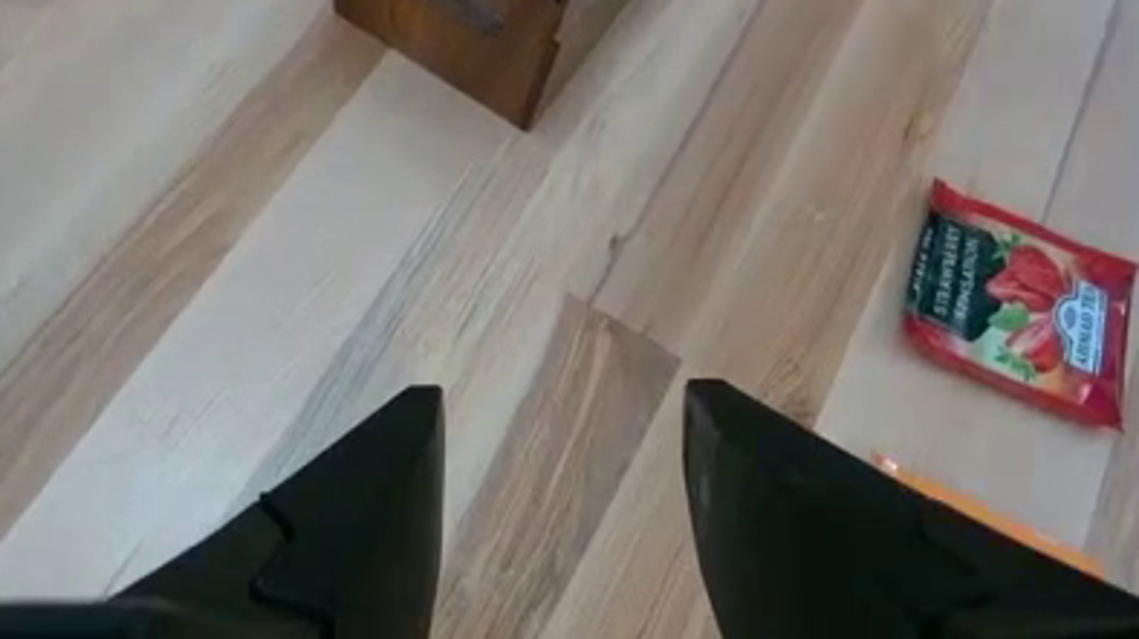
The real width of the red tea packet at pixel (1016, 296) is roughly 7.4 centimetres.
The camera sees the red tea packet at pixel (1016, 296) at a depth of 30.4 centimetres.
